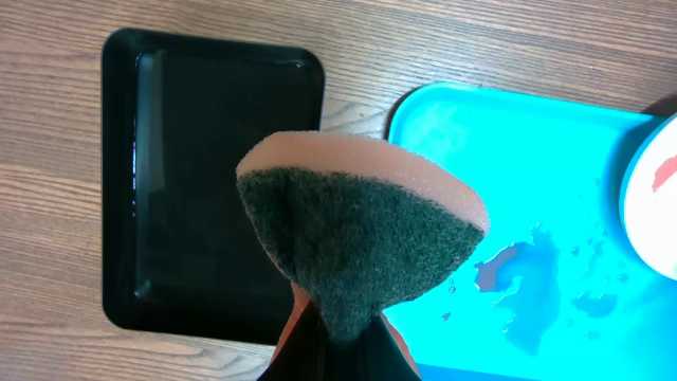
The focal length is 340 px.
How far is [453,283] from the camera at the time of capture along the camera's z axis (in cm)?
35.3

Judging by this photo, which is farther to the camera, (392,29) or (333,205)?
(392,29)

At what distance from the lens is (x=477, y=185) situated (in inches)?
13.26

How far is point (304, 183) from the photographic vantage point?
0.07 m

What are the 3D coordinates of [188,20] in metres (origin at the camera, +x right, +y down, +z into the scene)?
(-0.142, -0.159, 0.317)

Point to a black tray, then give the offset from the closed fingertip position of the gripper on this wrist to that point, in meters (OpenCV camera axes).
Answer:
(212, 158), offset (-0.125, -0.066, 0.240)

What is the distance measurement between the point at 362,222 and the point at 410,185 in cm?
1.2

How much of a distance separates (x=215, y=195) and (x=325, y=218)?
298mm

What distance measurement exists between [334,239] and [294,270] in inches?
0.55

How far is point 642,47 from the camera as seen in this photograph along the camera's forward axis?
318mm

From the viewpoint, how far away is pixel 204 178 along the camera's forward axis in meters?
0.34

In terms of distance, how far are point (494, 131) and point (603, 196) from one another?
130mm

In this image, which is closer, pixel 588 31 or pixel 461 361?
pixel 588 31

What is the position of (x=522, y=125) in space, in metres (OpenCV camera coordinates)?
(0.173, -0.063, 0.328)

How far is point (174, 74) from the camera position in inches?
12.67

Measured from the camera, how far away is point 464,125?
1.076ft

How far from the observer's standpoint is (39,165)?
0.34 meters
